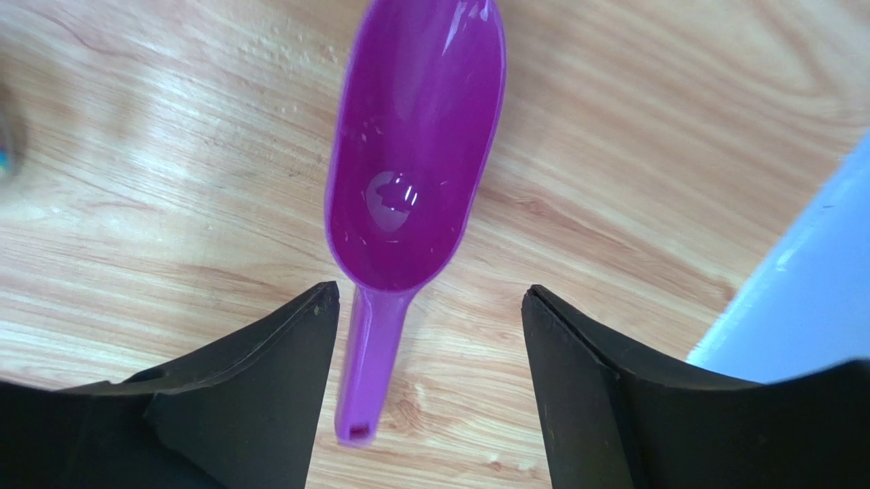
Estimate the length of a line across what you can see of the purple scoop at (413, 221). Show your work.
Physical size ≈ 6.0 cm
Opposite edges: (325, 203), (463, 232)
Size in the image = √((463 − 325)² + (232 − 203)²) = 141 px
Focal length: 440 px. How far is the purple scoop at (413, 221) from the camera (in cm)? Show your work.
Depth = focal length × physical size ÷ size in the image = 440 × 6.0 ÷ 141 = 18.7 cm
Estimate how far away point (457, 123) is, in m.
0.177
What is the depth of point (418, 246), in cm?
19.4
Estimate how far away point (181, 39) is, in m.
0.177
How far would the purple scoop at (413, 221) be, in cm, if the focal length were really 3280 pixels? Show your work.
Depth = focal length × physical size ÷ size in the image = 3280 × 6.0 ÷ 141 = 139.6 cm
